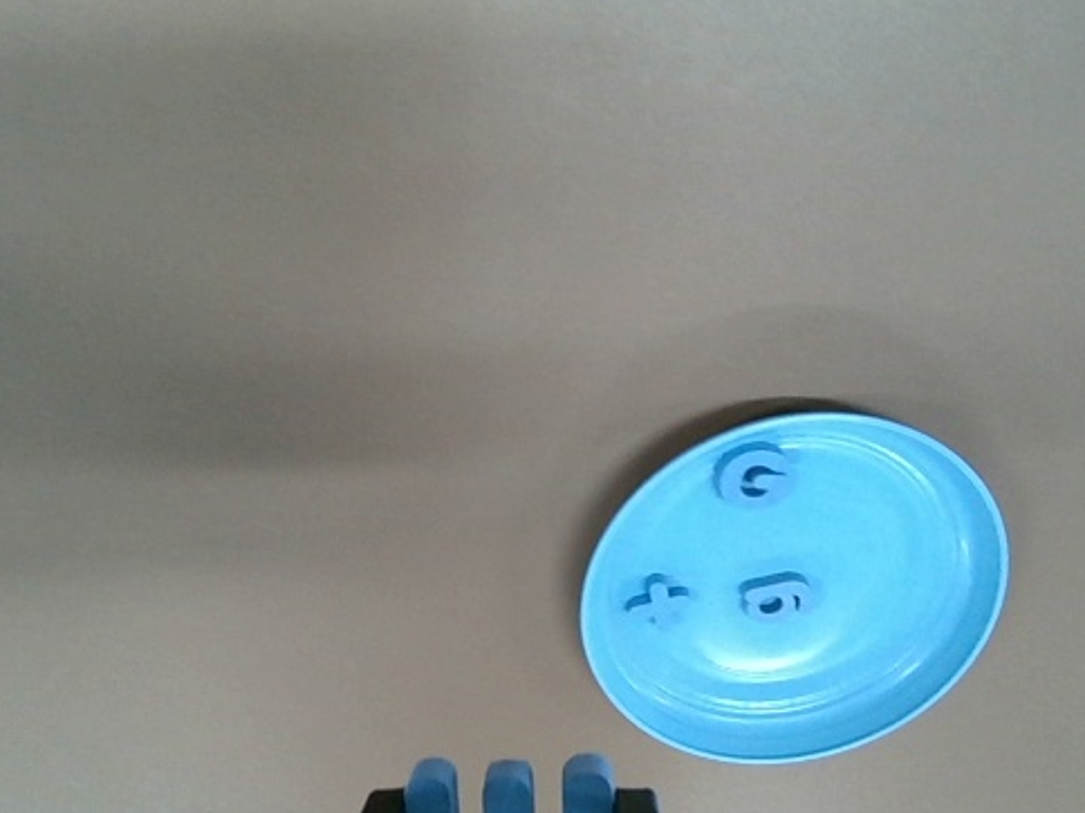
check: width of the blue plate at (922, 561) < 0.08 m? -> no
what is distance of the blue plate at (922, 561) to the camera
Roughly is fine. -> Somewhere near 0.41 m.
